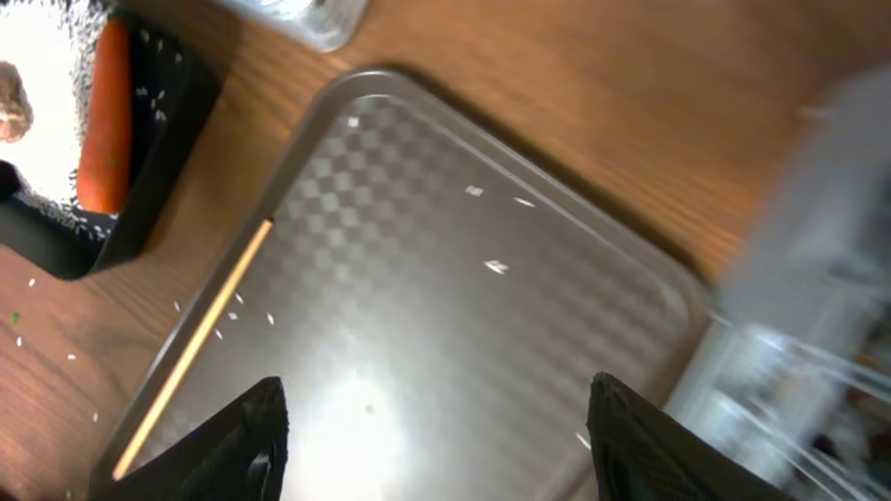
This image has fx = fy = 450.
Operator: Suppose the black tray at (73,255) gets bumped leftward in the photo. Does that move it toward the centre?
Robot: No.
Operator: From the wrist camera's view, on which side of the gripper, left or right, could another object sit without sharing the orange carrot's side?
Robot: Right.
